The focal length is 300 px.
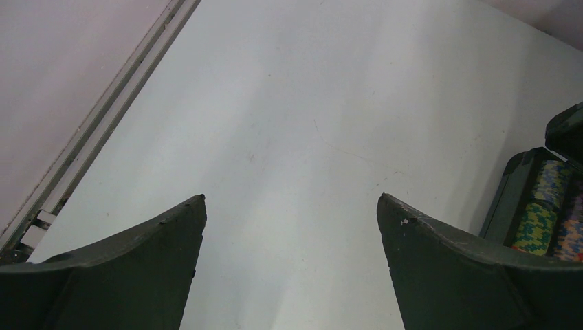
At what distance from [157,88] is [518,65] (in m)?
0.604

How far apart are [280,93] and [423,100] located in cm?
23.0

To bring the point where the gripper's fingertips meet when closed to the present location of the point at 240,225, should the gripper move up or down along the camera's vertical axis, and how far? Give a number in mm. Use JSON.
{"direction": "down", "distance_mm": 56}

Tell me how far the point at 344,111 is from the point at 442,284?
14.62 inches

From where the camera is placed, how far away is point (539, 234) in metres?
0.364

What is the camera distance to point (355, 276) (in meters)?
0.378

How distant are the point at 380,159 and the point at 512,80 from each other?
0.999ft

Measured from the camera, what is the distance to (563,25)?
21.56 inches

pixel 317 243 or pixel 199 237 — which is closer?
pixel 199 237

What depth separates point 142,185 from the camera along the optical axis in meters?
0.363

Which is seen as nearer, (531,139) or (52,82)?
(52,82)

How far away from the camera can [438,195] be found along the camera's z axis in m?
0.429

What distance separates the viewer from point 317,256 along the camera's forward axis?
1.235ft

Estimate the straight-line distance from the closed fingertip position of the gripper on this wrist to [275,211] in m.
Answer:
0.237

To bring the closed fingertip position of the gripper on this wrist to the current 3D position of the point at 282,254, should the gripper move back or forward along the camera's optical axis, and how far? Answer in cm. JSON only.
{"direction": "forward", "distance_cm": 22.1}

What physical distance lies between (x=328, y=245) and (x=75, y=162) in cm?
34.5

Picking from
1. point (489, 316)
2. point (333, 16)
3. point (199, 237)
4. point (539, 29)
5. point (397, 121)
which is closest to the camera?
point (489, 316)

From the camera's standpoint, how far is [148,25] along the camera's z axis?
442mm

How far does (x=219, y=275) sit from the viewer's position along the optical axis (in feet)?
1.152

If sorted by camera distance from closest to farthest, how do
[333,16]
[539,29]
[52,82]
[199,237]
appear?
[199,237]
[52,82]
[333,16]
[539,29]

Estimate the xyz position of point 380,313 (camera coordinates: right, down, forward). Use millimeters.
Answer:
(110, 187, 372)

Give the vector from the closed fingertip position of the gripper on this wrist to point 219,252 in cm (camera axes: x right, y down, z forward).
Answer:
(-8.8, 8.7, 20.9)

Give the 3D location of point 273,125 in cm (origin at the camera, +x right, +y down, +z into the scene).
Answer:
(-2.8, -5.6, 41.2)

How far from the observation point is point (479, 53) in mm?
514

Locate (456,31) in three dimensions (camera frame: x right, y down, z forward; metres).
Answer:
(0.287, -0.236, 0.518)

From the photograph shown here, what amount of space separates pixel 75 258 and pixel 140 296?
0.022m

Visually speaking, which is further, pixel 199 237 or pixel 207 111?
pixel 207 111
